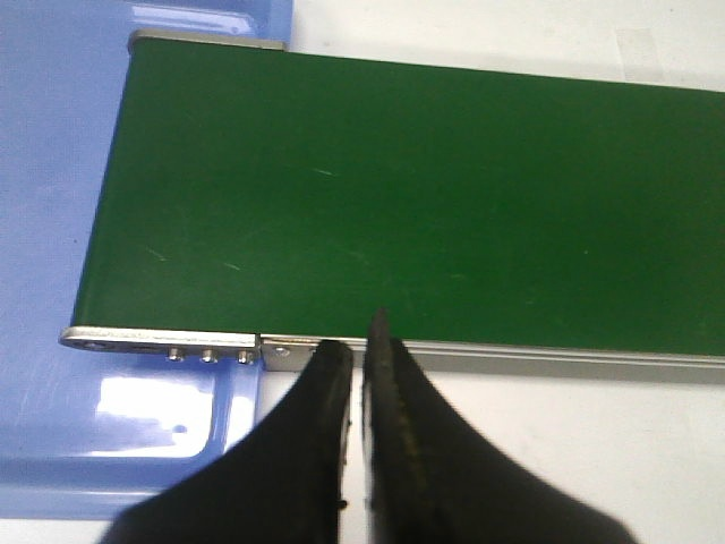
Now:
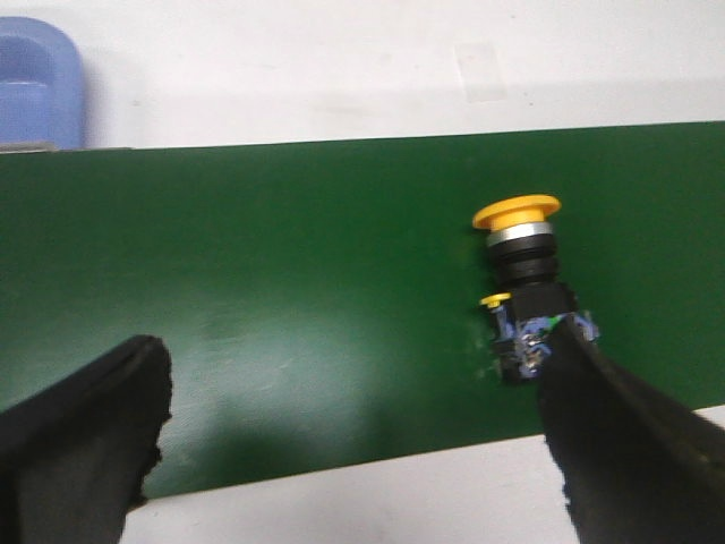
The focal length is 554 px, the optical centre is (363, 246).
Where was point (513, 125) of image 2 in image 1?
hidden
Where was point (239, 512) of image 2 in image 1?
hidden
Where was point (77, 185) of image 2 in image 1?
[305, 80]
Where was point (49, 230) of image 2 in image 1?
[281, 112]
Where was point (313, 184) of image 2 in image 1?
[505, 106]
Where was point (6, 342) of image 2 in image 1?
[242, 193]
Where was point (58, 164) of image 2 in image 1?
[291, 61]
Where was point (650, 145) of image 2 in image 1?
out of view
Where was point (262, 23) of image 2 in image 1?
out of view
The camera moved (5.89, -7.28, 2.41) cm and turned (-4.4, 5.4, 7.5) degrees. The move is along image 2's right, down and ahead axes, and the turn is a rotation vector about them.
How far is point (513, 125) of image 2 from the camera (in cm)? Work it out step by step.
In image 1: hidden, so can't triangulate
Estimated depth ≈ 38.1 cm
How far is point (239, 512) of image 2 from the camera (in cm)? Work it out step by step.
In image 1: hidden, so can't triangulate
Estimated depth ≈ 28.1 cm
